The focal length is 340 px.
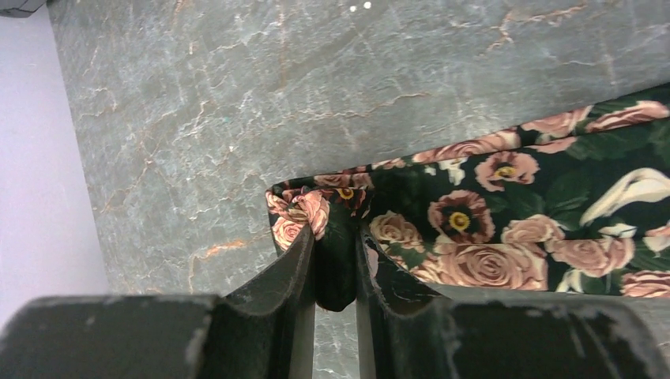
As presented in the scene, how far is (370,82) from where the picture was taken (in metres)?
0.150

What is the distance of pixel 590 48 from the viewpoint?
0.103 metres

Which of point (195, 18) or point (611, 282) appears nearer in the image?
point (611, 282)

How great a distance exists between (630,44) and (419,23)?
6.7cm

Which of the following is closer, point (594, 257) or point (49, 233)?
point (594, 257)

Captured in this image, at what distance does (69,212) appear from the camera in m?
0.448

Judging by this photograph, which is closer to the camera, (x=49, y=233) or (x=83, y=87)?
(x=83, y=87)

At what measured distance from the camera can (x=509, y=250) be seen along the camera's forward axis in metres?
0.120

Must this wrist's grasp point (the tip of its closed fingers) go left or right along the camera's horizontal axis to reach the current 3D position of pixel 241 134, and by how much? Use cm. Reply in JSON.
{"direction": "left", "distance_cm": 5.9}

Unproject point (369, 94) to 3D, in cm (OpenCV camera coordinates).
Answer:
(1.3, -4.3, 15.1)

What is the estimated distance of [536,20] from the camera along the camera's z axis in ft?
0.359

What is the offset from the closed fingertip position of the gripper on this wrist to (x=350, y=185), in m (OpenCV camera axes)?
(0.007, -0.021, 0.008)

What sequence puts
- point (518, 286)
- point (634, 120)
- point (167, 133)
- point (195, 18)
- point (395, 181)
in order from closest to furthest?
1. point (634, 120)
2. point (518, 286)
3. point (395, 181)
4. point (195, 18)
5. point (167, 133)

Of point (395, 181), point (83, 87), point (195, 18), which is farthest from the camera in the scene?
point (83, 87)

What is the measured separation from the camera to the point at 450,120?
132mm

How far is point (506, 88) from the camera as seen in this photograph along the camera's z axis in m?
0.118

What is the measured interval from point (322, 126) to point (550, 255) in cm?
11.1

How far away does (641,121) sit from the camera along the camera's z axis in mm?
94

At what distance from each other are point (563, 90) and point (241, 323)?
118mm

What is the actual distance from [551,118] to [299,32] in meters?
0.118

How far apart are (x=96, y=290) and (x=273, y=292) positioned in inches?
20.78

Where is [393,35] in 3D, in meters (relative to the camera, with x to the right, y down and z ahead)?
(0.022, -0.063, 0.139)

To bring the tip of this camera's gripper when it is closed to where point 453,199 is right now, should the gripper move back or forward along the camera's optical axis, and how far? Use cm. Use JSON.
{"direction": "back", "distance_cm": 2.3}

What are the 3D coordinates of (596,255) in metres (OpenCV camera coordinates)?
(0.080, 0.020, 0.105)

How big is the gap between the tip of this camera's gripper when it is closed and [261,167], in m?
0.078

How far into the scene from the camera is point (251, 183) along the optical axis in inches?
8.38

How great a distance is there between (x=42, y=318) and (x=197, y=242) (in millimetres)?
250
